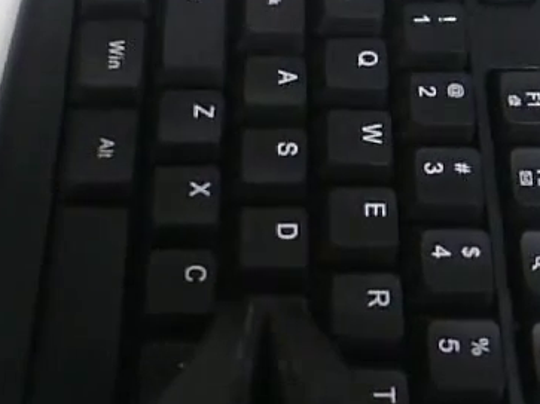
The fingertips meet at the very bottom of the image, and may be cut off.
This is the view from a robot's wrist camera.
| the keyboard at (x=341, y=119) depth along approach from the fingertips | 5.9 cm |
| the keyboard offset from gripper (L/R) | Right: 1.9 cm |
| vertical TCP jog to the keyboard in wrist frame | Up: 3.0 cm |
